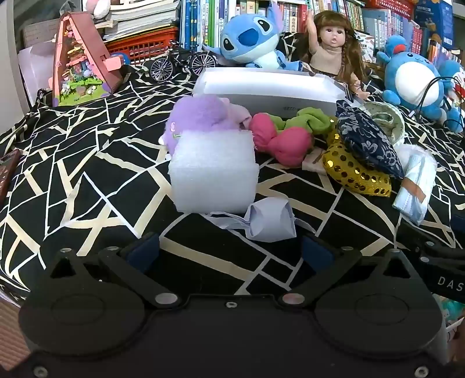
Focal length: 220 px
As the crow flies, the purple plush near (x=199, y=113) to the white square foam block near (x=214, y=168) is 78mm.
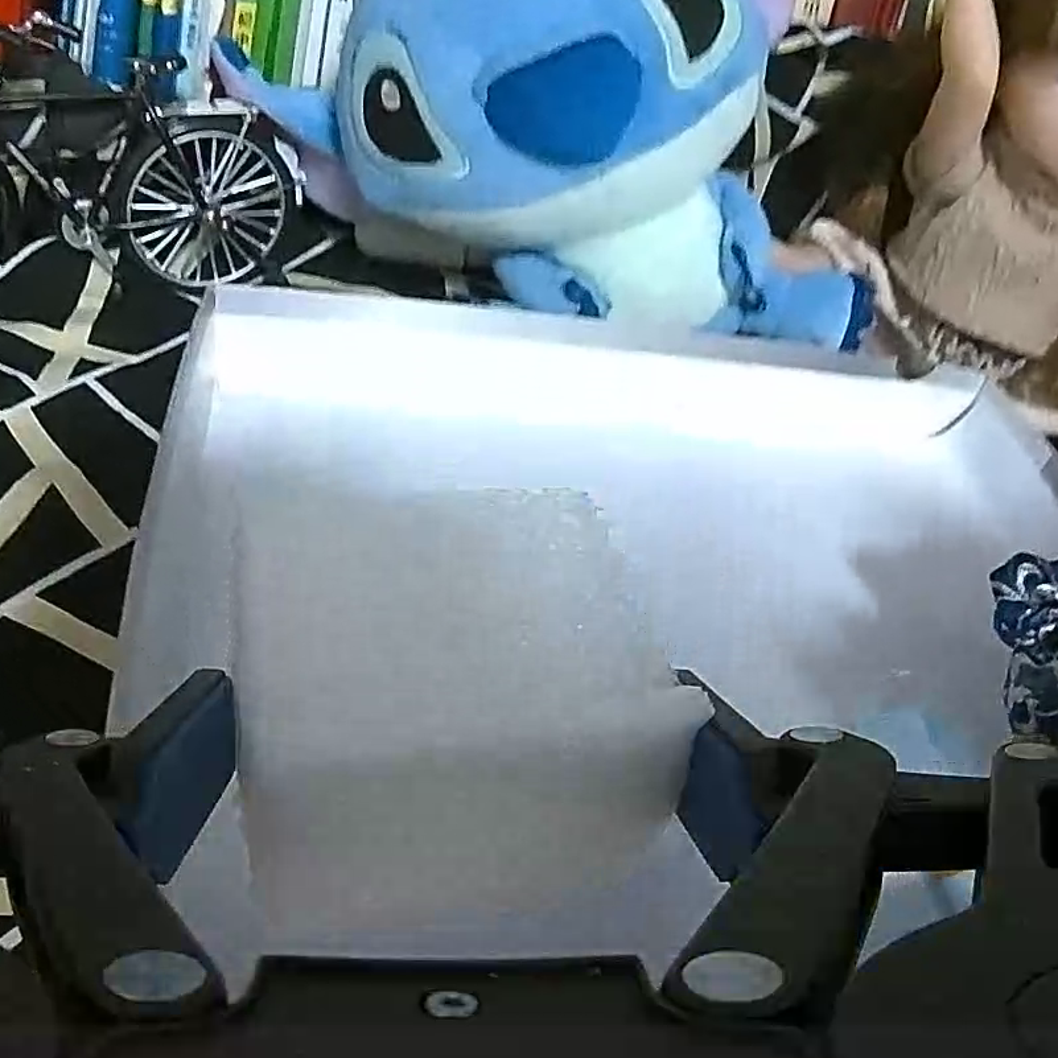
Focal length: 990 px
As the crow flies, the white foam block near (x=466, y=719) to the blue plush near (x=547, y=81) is 213mm.
